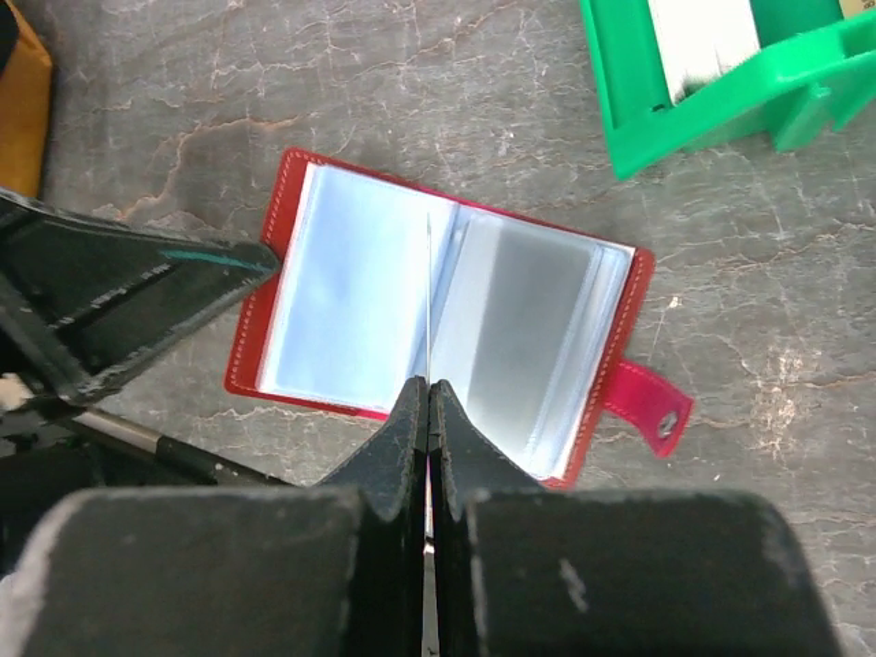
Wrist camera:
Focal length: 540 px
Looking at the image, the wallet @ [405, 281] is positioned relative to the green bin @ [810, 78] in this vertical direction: down.
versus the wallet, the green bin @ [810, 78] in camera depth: closer
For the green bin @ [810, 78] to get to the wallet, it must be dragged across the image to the left.
